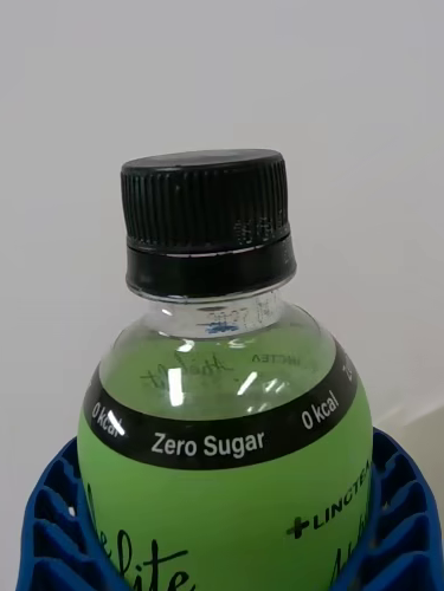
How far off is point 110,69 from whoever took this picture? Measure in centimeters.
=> 39.1 centimetres
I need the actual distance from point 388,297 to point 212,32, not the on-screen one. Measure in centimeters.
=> 26.7 centimetres
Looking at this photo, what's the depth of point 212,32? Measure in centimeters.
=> 38.0 centimetres
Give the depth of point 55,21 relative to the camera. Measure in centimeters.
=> 38.7 centimetres
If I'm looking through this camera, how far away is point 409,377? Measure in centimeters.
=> 38.9 centimetres
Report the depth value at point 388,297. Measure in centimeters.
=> 38.2 centimetres
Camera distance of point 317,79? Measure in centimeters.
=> 37.1 centimetres
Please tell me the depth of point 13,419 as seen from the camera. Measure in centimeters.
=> 44.4 centimetres
